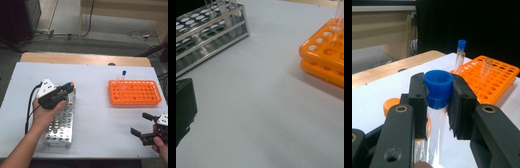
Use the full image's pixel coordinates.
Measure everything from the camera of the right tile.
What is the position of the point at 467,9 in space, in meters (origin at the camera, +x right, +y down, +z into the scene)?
(0.238, -0.579, 1.206)

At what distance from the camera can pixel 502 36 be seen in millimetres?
1078

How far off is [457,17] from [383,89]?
3.673 ft

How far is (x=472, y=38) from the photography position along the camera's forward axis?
1242 millimetres

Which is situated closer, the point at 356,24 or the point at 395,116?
the point at 395,116

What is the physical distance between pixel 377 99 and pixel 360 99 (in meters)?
0.038

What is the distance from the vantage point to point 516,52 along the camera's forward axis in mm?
1041

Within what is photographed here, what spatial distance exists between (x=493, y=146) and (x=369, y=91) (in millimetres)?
346

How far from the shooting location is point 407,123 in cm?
6.2

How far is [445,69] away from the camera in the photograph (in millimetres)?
508

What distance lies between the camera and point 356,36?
4.572 ft

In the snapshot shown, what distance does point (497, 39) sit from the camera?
110.5 centimetres

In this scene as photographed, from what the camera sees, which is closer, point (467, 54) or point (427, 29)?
point (467, 54)

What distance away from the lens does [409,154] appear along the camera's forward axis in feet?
0.155

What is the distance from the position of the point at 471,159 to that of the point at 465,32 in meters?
1.168

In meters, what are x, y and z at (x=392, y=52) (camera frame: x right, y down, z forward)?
(-0.585, -0.422, 2.006)

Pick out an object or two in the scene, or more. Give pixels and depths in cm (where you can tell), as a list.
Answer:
- blue-capped tube (439, 87): 9.4 cm
- orange cap (390, 105)

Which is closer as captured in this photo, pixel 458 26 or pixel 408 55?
pixel 458 26
